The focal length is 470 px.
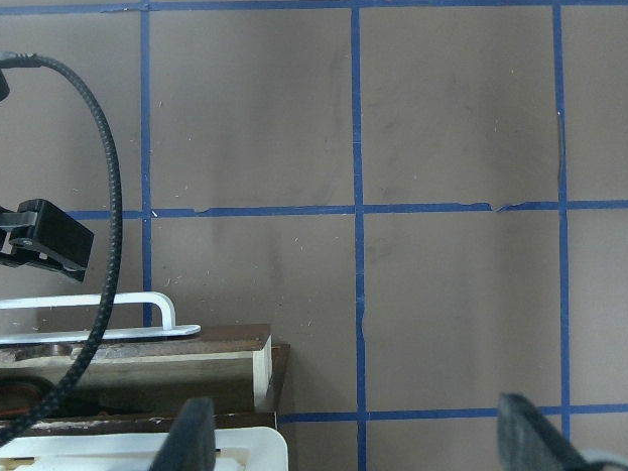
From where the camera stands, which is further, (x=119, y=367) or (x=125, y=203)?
(x=125, y=203)

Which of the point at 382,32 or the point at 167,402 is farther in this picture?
the point at 382,32

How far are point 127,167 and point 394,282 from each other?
33.5cm

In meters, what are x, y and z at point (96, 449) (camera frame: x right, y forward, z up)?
(-0.141, 0.302, -0.138)

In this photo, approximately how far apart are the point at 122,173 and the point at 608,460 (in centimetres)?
65.6

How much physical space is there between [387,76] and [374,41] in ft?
0.140

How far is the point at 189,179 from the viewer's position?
0.540 m

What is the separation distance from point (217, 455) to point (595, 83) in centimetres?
56.1

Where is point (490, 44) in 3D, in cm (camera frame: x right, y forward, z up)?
(20.5, 54.4, 22.2)

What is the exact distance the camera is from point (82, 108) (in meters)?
0.540

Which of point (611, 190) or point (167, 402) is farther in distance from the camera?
point (611, 190)

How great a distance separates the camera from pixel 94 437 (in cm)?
31.6

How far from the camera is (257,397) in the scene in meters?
0.363

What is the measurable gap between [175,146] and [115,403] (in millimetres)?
283

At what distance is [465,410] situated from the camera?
539 millimetres

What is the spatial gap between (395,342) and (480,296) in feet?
0.367

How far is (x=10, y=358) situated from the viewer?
40.8 cm

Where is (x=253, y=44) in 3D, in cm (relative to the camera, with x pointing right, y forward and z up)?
(-7.0, 54.2, 22.0)

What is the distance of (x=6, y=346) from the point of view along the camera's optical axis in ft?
1.348

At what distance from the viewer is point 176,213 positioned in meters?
0.540

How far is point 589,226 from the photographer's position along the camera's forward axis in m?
0.542
